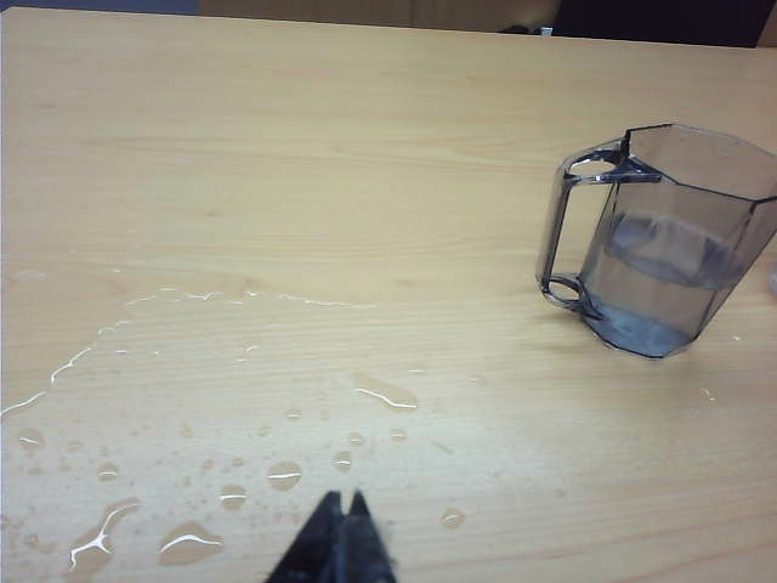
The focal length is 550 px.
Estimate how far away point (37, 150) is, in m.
0.437
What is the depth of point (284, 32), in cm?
76.3
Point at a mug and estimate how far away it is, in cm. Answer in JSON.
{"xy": [656, 243], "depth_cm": 25.9}
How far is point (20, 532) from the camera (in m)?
0.202
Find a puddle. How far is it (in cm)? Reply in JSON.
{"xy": [194, 426], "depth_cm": 24.5}
